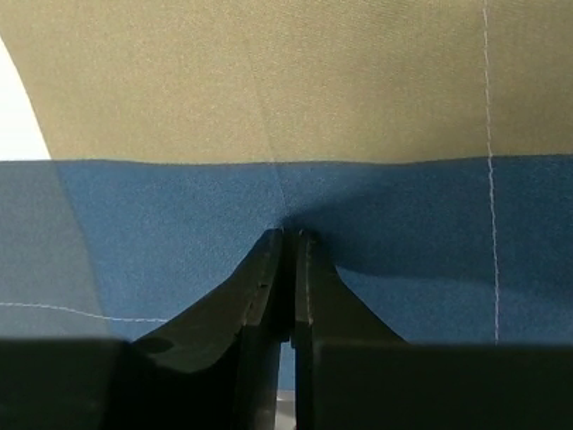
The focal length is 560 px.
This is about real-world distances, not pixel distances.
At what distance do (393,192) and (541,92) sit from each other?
0.131 feet

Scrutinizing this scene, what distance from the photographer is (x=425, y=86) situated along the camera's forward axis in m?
0.115

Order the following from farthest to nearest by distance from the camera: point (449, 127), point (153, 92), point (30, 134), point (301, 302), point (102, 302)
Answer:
point (102, 302) → point (30, 134) → point (153, 92) → point (449, 127) → point (301, 302)

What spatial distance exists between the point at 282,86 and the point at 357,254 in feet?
0.155

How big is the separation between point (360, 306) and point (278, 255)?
0.109 feet

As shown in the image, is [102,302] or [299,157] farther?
[102,302]

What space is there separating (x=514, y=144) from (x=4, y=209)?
15.3 centimetres

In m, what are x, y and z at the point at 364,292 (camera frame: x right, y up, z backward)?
(0.021, -0.020, -0.148)

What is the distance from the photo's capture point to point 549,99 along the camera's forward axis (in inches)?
4.22

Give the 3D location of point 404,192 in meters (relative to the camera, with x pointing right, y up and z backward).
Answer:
(0.028, 0.005, -0.129)

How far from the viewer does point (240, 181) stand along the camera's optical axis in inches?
5.65

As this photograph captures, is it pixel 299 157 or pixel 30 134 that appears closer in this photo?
pixel 299 157

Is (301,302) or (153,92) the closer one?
(301,302)

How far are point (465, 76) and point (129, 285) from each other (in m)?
0.121

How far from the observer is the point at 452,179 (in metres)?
0.123

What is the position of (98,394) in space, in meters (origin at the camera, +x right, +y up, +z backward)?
(-0.011, -0.010, -0.034)

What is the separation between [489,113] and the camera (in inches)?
4.45

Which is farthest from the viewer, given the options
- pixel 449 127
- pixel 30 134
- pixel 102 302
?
pixel 102 302

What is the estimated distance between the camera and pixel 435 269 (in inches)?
5.40

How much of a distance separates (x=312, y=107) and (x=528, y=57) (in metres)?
0.047

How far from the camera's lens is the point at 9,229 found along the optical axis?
0.185 metres

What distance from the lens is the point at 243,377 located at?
65mm

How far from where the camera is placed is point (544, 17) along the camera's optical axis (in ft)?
0.328
